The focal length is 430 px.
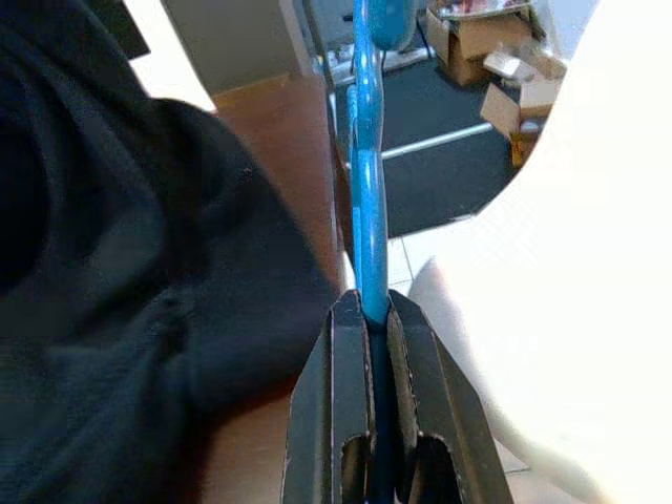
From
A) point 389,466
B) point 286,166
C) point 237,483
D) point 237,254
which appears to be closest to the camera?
point 389,466

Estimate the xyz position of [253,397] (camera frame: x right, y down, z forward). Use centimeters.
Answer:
(-3.4, 6.5, 18.1)

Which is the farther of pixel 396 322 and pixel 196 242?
pixel 196 242

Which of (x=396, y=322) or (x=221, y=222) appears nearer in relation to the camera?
(x=396, y=322)

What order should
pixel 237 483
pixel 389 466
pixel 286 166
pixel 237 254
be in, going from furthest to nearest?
pixel 286 166, pixel 237 254, pixel 237 483, pixel 389 466

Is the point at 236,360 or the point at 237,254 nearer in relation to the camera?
the point at 236,360

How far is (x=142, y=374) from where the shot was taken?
17.8 centimetres

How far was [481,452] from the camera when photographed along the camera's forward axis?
6.3 centimetres

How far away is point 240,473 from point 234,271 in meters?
0.104

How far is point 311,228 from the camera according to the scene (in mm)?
275

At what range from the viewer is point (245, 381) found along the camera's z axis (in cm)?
18.4

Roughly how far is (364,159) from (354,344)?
0.041m

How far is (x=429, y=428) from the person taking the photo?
0.064m

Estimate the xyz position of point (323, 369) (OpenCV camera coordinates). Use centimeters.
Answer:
(-0.2, 2.2, 7.5)

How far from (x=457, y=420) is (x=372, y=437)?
1.4 cm

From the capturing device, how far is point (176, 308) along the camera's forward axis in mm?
214

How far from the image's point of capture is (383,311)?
9.0 centimetres

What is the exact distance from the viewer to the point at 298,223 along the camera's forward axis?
277 mm

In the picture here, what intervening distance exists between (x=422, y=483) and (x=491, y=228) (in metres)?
0.631

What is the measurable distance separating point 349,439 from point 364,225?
0.145 feet

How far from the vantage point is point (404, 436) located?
0.219ft

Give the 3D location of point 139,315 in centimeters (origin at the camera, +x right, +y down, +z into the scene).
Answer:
(-9.8, 3.7, 21.6)

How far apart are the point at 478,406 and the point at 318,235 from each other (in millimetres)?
203
